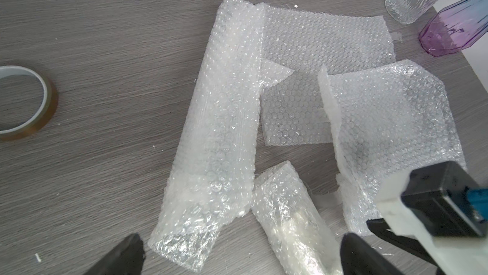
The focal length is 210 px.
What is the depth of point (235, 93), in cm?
24.4
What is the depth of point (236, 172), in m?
0.213
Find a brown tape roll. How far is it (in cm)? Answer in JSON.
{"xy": [40, 116], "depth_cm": 25.3}
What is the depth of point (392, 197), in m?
0.149
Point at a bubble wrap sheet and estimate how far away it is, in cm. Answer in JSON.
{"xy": [305, 246], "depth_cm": 23.3}
